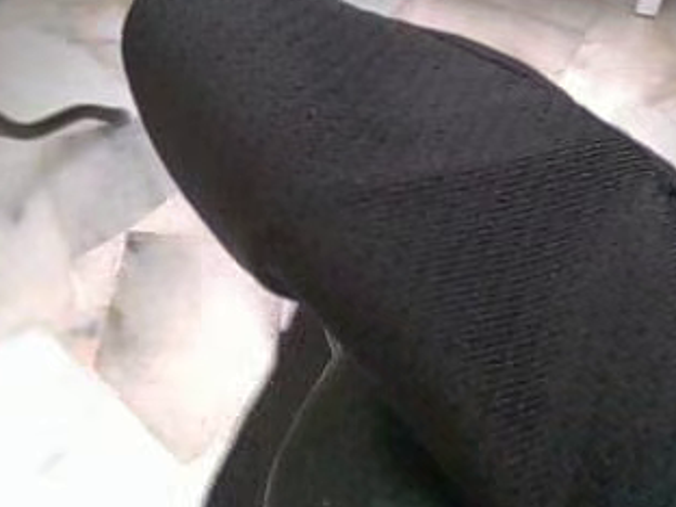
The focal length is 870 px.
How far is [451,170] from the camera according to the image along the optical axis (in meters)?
0.063

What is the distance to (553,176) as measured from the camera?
0.063 metres

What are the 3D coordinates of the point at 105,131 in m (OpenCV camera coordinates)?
(-0.318, -0.169, 1.212)

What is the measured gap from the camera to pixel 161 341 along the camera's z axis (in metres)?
0.989

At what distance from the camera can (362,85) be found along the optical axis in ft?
0.235

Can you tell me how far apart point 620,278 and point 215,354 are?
0.939 meters

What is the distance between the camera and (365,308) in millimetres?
62

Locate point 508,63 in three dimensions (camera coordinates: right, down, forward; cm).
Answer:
(1.6, -1.7, 7.8)

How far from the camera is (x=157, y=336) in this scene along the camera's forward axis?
0.993 m

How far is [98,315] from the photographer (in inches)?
39.80

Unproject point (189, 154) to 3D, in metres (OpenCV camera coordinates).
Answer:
(-0.014, -0.009, 0.081)

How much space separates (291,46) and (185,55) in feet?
0.035

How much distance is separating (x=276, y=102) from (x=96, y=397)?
920mm

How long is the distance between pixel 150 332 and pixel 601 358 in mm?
970

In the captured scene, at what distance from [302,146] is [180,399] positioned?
90.3 centimetres

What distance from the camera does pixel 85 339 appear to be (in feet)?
3.244

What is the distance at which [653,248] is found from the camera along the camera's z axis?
2.40 inches
